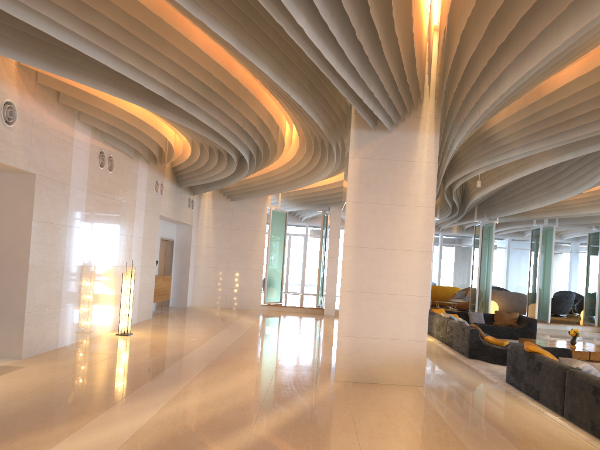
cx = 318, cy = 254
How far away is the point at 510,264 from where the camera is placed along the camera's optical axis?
967 inches

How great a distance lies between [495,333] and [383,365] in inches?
281

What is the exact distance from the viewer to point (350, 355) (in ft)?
23.7

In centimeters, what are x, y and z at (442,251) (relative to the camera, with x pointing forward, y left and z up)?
(2455, -589, 16)

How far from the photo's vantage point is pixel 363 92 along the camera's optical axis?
5944 mm

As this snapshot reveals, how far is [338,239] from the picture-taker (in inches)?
664

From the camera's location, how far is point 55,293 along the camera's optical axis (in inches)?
317

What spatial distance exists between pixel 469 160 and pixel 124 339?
7109 mm

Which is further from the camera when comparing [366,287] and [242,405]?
[366,287]

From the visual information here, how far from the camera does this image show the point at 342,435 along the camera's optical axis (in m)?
4.90

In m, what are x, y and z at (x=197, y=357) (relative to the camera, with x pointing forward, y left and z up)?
(8.28, 1.93, -1.63)

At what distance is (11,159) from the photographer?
263 inches

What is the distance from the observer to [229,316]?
48.1 ft

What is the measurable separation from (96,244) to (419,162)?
5.94 meters

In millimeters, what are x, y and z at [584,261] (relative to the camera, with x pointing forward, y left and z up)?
(23746, -12178, -303)

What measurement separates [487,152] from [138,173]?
7.26m

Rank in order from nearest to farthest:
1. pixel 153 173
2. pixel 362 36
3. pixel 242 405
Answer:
1. pixel 362 36
2. pixel 242 405
3. pixel 153 173

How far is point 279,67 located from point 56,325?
550 centimetres

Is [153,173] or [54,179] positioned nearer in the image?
[54,179]

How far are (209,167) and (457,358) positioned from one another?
23.1ft

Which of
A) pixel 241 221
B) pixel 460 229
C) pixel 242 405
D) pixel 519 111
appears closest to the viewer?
pixel 242 405

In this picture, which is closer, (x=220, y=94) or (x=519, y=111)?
(x=220, y=94)

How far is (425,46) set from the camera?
7.08 metres
